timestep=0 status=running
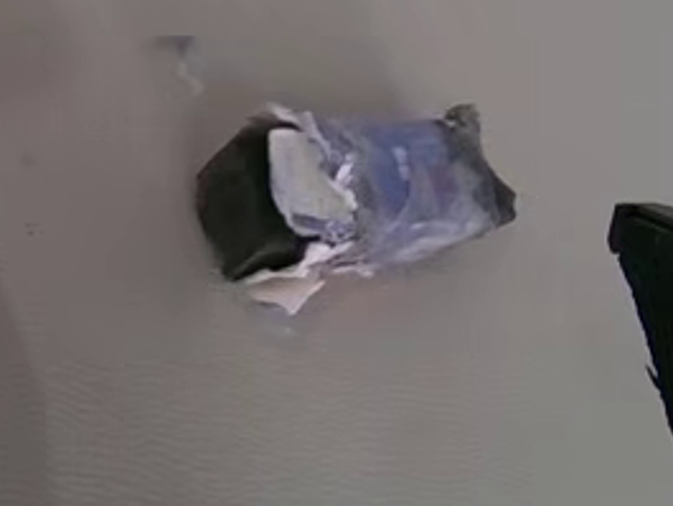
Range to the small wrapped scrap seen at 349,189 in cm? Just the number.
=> 12.2
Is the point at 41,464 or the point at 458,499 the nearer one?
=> point at 41,464
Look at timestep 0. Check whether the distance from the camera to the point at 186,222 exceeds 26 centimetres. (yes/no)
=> No.
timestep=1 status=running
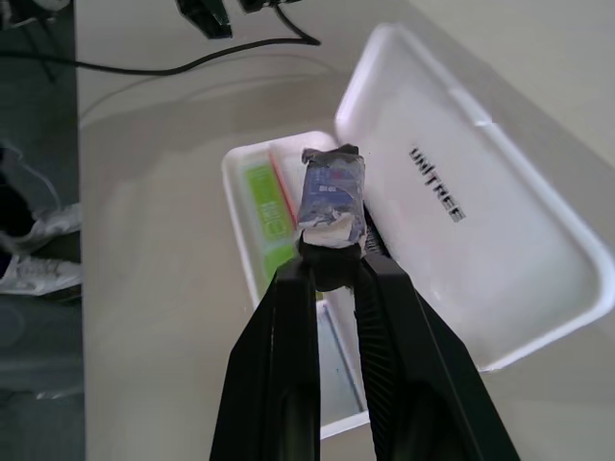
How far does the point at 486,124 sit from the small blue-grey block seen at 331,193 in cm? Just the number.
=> 10.7
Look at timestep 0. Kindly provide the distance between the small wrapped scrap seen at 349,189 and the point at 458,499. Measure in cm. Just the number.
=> 4.2
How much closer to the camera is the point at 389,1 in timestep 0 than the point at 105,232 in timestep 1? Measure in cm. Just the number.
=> 10.3
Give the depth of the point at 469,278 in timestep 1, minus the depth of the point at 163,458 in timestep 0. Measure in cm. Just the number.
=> 7.0
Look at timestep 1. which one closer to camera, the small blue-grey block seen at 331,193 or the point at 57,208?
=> small blue-grey block seen at 331,193
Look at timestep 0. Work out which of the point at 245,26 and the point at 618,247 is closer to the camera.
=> point at 618,247
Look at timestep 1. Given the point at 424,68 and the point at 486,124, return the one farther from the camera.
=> point at 424,68
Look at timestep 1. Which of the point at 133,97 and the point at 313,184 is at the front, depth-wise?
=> point at 313,184
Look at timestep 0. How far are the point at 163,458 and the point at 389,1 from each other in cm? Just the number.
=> 8.4
